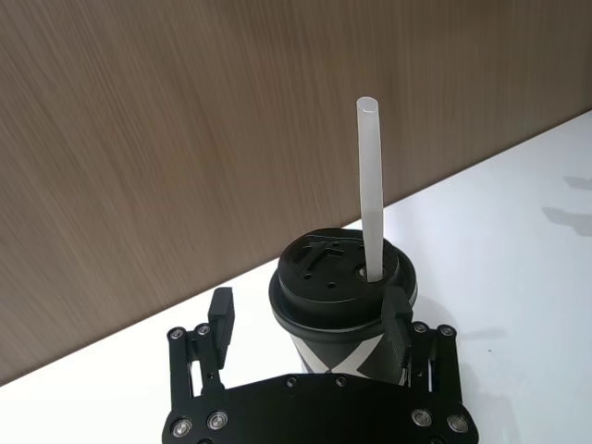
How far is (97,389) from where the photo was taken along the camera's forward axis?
31.3cm

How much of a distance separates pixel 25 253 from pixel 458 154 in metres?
0.517

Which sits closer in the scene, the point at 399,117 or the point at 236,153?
the point at 236,153

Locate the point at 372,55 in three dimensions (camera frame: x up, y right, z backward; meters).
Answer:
(0.180, 0.082, -0.387)

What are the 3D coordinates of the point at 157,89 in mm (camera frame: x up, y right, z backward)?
(114, -116, -306)

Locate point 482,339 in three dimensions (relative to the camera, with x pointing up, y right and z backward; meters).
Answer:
(-0.088, 0.141, -0.272)

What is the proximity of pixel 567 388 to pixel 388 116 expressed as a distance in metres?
0.311

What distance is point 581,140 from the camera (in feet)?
1.756

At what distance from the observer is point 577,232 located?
0.358 m

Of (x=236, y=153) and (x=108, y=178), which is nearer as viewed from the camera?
(x=108, y=178)

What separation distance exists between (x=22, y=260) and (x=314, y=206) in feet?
0.945

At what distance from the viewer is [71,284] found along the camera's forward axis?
1.099 feet

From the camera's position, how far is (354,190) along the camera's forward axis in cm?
44.7

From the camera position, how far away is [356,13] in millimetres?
361

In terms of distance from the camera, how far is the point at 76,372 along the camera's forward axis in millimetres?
334

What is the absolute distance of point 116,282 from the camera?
0.354 meters

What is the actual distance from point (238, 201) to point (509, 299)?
26.5 cm

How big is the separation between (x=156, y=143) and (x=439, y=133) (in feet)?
1.154

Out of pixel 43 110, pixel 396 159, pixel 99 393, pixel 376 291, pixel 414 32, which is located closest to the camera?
pixel 376 291

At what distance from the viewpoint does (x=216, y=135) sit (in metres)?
0.345

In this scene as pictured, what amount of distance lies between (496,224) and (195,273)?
12.99 inches

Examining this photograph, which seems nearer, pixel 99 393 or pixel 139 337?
pixel 99 393

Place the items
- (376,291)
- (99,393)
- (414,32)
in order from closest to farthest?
(376,291) → (99,393) → (414,32)
